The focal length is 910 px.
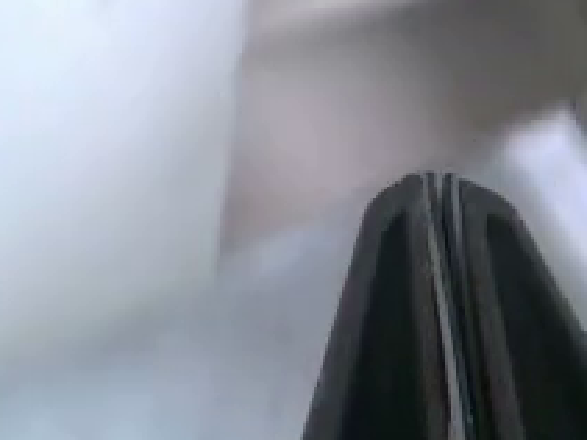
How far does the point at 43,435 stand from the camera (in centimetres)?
74.5

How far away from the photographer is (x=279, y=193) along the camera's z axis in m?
0.740

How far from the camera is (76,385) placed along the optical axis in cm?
76.5

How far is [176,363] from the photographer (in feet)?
2.569
